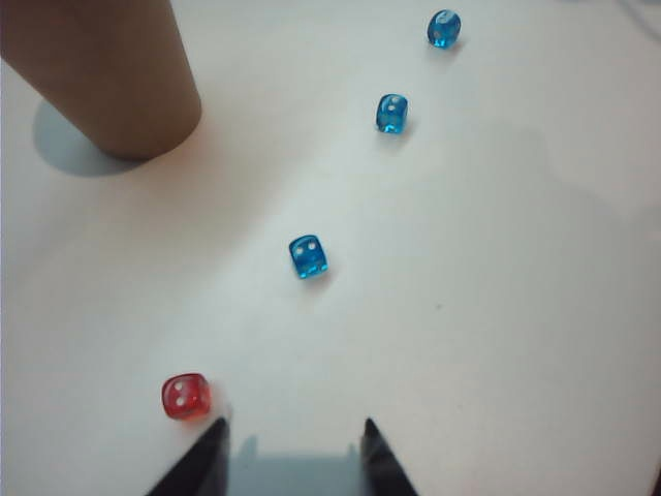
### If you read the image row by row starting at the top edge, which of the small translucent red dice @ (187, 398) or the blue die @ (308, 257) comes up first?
the blue die

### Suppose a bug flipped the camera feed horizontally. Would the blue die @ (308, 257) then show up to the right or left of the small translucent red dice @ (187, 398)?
left

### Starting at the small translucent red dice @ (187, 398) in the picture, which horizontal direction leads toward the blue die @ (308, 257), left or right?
right

